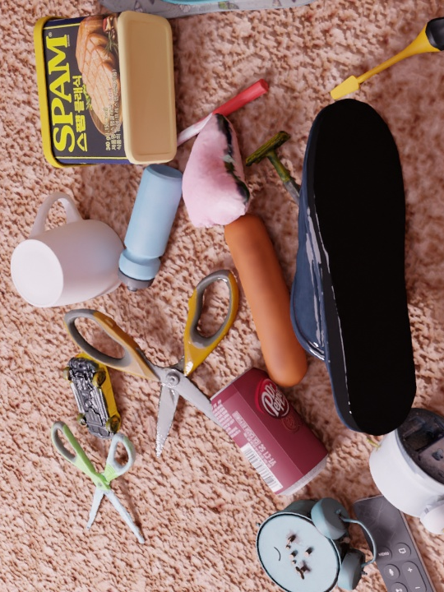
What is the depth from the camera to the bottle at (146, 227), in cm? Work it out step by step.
Edges: (166, 165), (131, 290)
Real size across the line of sight ≈ 12.6 cm
Apparent size = √((166 - 131)² + (290 - 165)²) = 130 px
Focal length ≈ 750 px
Distance from the camera = focal length · real size / apparent size = 750 · 12.6 / 130 = 72.7 cm
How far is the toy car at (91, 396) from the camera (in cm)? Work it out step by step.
Edges: (80, 353), (108, 439)
Real size across the line of sight ≈ 9.8 cm
Apparent size = √((108 - 80)² + (439 - 353)²) = 90 px
Distance from the camera = focal length · real size / apparent size = 750 · 9.8 / 90 = 81.7 cm
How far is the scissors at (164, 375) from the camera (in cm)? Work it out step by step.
Edges: (68, 334), (239, 287)
Real size across the line of sight ≈ 17.7 cm
Apparent size = √((239 - 68)² + (334 - 287)²) = 177 px
Distance from the camera = focal length · real size / apparent size = 750 · 17.7 / 177 = 75.0 cm
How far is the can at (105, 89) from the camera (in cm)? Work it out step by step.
Edges: (104, 14), (104, 163)
Real size across the line of sight ≈ 13.6 cm
Apparent size = 163 - 14 = 149 px
Distance from the camera = focal length · real size / apparent size = 750 · 13.6 / 149 = 68.5 cm
